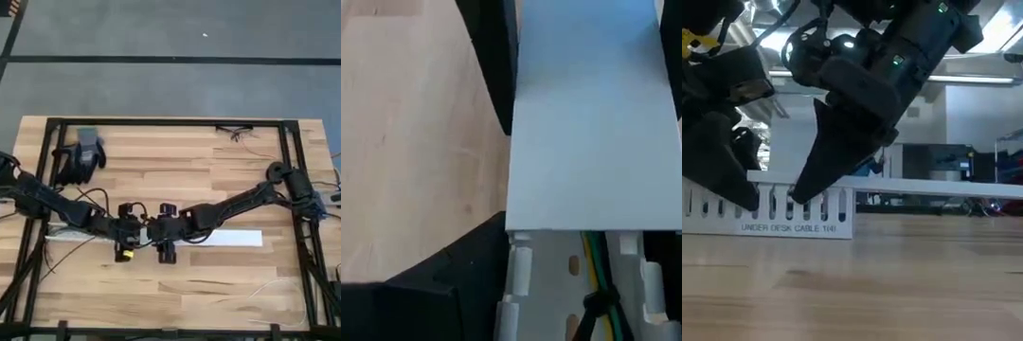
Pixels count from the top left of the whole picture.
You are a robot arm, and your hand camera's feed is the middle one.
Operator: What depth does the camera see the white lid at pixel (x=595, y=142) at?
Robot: It's 8.3 centimeters away.
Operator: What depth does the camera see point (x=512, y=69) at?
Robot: It's 9.1 centimeters away.
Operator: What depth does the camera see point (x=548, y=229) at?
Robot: It's 7.7 centimeters away.
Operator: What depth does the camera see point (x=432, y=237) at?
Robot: It's 12.4 centimeters away.
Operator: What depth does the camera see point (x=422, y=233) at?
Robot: It's 12.5 centimeters away.
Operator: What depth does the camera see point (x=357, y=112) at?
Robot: It's 15.0 centimeters away.
